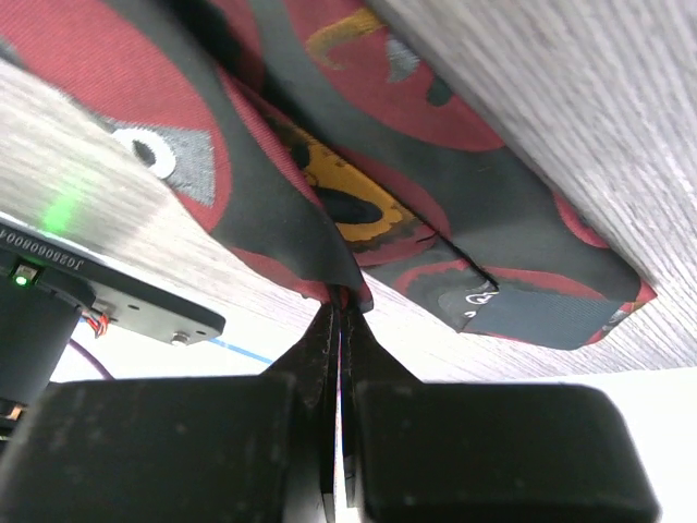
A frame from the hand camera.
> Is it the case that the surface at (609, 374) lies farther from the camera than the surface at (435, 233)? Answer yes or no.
Yes.
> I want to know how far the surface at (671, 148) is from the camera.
It's about 9.6 cm away.
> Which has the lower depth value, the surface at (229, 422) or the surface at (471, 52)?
The surface at (229, 422) sits closer.
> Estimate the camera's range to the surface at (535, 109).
Roughly 9.3 cm from the viewpoint.
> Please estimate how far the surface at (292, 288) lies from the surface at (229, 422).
My estimate is 11.9 cm.
